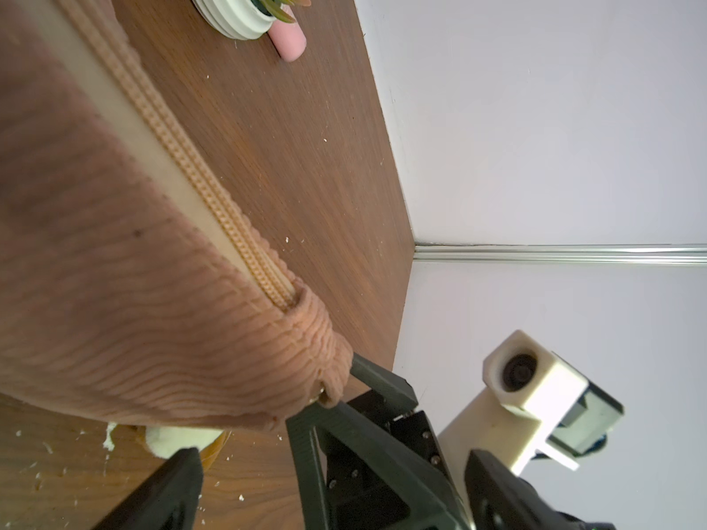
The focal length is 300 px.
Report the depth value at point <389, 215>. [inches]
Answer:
24 in
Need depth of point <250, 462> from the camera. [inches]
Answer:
11 in
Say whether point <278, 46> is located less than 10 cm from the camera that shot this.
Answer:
no
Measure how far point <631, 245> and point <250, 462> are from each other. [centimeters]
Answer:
79 cm
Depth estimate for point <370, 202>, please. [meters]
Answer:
0.52 m
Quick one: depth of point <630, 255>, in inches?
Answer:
25 in
